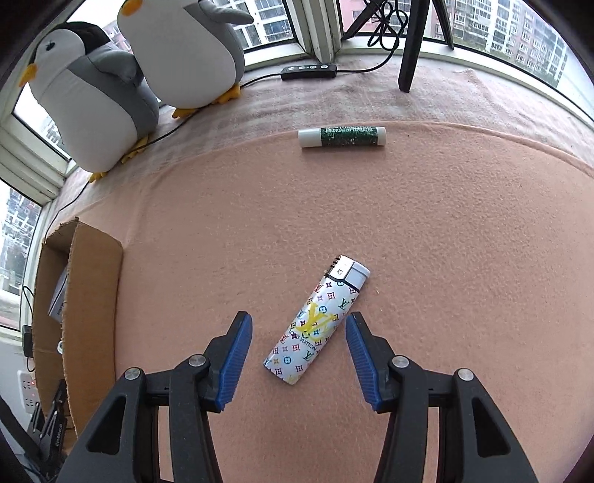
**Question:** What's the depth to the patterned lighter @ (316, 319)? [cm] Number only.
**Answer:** 12.6

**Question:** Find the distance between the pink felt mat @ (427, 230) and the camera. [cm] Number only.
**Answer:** 13.8

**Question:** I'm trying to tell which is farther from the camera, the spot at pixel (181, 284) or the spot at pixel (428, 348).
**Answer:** spot at pixel (181, 284)

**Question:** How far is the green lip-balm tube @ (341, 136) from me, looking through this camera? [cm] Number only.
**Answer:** 16.0

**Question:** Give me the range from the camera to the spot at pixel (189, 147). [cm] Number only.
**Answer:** 21.7

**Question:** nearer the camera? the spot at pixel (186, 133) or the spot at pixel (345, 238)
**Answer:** spot at pixel (345, 238)

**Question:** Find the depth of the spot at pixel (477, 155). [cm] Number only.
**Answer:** 14.5

